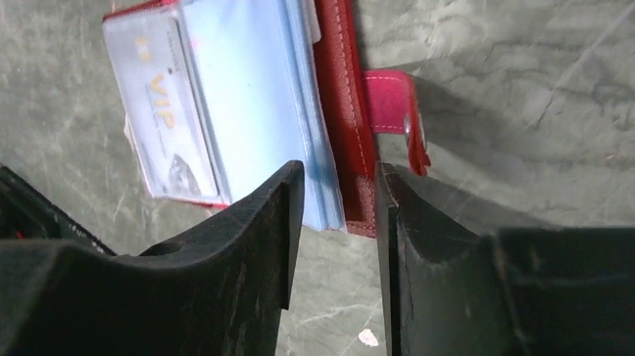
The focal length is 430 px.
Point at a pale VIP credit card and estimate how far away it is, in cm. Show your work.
Position in the image: (141, 33)
Endpoints: (135, 13), (190, 201)
Apparent span = sqrt((190 - 135)^2 + (201 - 13)^2) = 196 px
Physical span: about 8.9 cm
Distance from the camera = focal length * physical span / apparent span = 430 * 8.9 / 196 = 19.5 cm
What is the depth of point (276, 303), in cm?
10.0
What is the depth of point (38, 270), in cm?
3.2
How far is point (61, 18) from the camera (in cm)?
25.8
